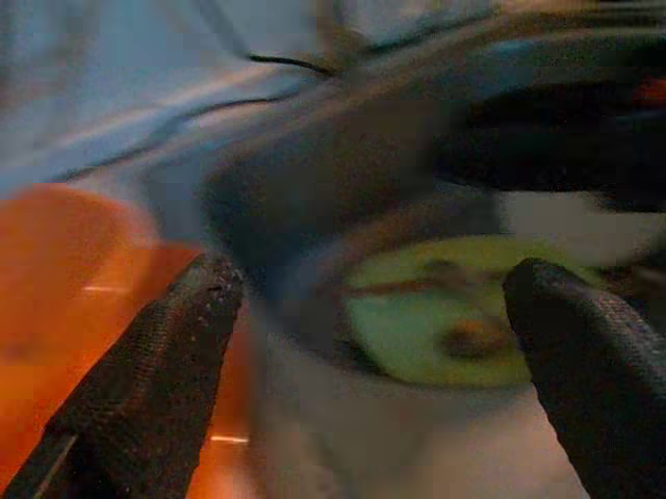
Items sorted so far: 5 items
Input: camera to pixel (475, 343) distance pls
Output: 35.3 centimetres
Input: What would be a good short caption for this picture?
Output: Blurry gripper view of a green object
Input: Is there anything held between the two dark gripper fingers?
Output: No, nothing appears to be held
Input: what's the real distance the point @ (404, 324) to pixel (318, 121)
Output: 22.0 centimetres
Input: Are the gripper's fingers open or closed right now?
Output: Open
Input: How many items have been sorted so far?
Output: 5 items
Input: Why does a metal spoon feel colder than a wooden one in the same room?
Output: Metal conducts heat away from your hand faster than wood does.
